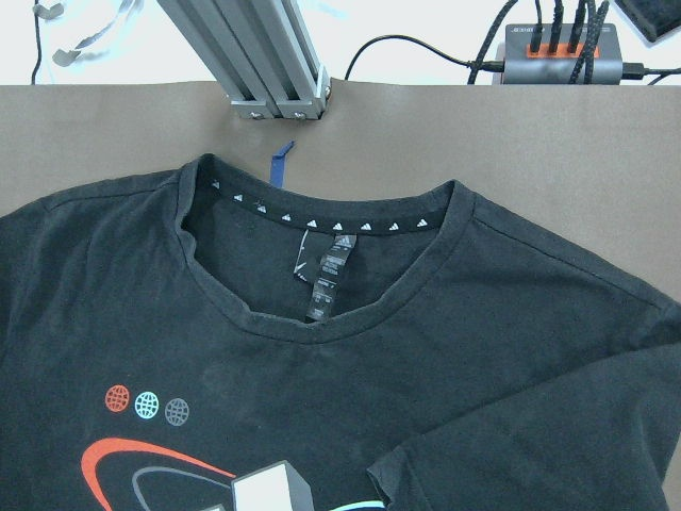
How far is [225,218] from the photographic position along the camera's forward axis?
35.5cm

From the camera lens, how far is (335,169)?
0.350m

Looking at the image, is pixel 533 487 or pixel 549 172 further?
pixel 549 172

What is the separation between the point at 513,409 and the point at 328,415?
11.3cm

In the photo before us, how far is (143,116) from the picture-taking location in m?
0.388

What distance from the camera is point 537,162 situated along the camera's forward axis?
12.85 inches

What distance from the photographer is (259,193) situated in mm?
353

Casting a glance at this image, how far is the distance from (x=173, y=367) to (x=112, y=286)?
0.078 meters

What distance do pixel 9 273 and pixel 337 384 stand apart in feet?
0.886

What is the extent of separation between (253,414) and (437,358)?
125mm

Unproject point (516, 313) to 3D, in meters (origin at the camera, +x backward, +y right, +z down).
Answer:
(-0.307, 0.109, 0.037)

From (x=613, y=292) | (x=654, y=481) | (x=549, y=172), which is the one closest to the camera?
(x=654, y=481)

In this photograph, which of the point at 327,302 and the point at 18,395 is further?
the point at 18,395

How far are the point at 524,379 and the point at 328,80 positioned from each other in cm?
23.8

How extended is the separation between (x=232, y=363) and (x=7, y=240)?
0.694ft

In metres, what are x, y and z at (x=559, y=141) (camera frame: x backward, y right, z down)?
(-0.327, 0.144, -0.075)

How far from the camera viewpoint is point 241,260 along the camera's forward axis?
34.6cm

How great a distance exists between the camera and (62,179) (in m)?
0.391

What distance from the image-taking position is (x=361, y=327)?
0.318 meters

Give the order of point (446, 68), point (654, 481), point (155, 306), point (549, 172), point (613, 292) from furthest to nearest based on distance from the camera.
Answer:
point (446, 68), point (155, 306), point (549, 172), point (613, 292), point (654, 481)

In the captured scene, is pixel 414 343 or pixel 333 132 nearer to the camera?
pixel 414 343

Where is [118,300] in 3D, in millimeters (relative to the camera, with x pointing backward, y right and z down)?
(-356, -161, 34)

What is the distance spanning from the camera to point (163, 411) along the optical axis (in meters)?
0.332
